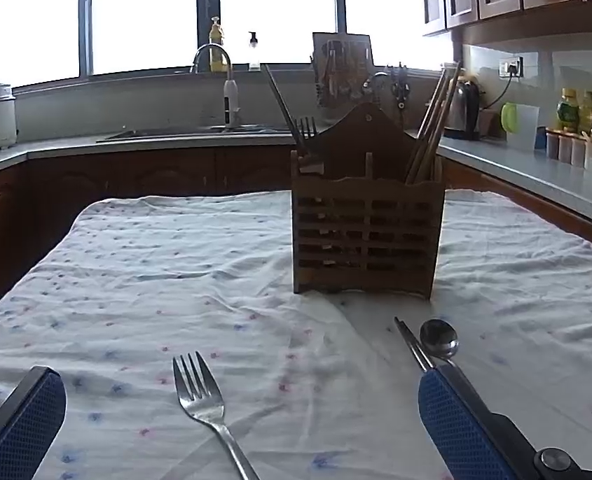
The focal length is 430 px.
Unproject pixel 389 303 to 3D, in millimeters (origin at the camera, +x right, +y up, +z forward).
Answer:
(92, -61, 409)

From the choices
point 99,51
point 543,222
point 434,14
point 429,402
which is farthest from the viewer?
point 99,51

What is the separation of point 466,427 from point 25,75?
2516 mm

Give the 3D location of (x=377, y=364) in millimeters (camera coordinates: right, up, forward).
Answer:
(64, -94, 316)

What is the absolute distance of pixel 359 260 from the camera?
0.42m

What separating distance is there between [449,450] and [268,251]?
445 millimetres

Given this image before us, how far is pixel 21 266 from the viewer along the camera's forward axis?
4.292ft

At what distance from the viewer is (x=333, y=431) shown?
0.809ft

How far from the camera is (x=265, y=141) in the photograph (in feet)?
4.68

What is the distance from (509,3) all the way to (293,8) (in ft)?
3.79

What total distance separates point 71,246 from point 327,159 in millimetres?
368

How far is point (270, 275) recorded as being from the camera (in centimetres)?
46.2

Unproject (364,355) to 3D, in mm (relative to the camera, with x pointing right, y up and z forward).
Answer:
(55, -89, 325)

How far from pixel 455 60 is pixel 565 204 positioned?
1.70m

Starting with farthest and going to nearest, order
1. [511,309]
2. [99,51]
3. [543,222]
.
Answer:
1. [99,51]
2. [543,222]
3. [511,309]

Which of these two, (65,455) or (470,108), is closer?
(65,455)

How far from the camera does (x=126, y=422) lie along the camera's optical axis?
0.24 metres

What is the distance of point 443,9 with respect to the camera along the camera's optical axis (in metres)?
1.65

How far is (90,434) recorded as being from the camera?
0.740ft

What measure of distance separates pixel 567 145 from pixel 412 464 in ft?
4.04

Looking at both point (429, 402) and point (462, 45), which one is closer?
point (429, 402)

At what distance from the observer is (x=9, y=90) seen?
4.963ft
